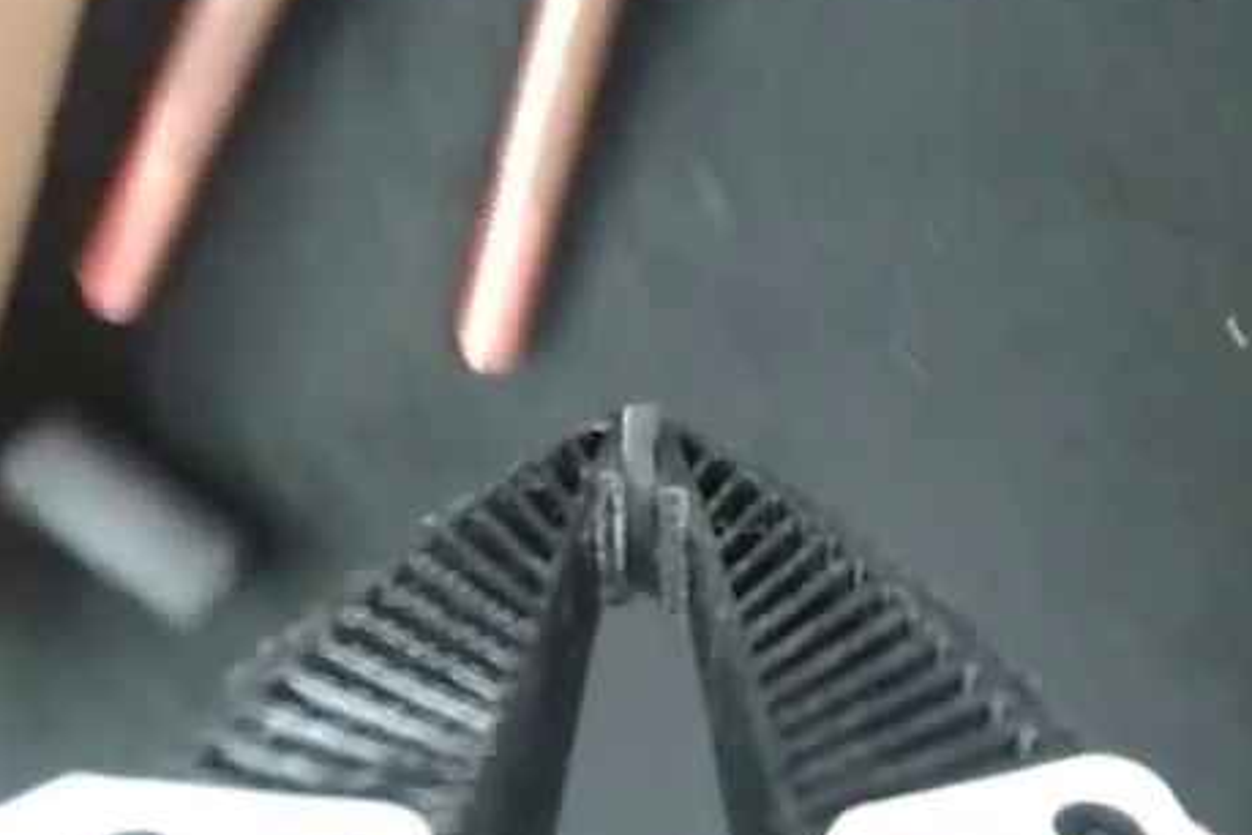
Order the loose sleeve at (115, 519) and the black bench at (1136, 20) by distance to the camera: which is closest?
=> black bench
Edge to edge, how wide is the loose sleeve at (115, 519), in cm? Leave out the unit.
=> 1.7
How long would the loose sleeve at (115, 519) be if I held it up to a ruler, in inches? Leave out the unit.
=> 1.5
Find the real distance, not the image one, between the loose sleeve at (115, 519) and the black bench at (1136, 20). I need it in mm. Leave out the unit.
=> 160
